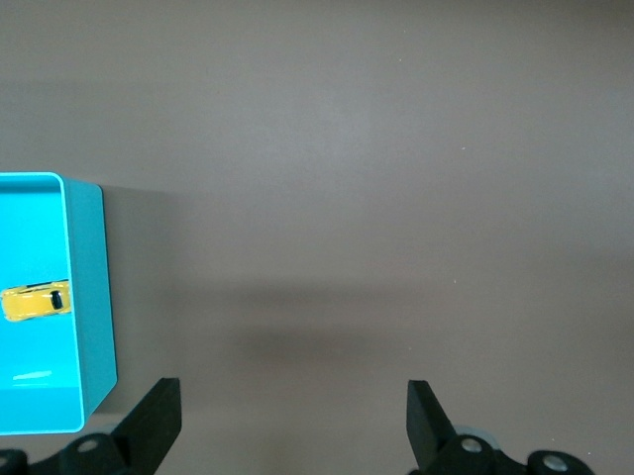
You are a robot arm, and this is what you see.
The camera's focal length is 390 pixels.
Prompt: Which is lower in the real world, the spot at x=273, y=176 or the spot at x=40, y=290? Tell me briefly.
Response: Of the spot at x=273, y=176 and the spot at x=40, y=290, the spot at x=273, y=176 is lower.

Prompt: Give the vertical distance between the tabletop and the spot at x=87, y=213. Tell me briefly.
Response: Relative to the tabletop, the height of the spot at x=87, y=213 is 0.050 m.

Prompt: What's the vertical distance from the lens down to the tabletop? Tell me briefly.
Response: The camera is 0.553 m above the tabletop.

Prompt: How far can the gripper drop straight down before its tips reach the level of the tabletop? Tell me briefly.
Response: To bring its tips level with the tabletop, the hand must descend 0.397 m.

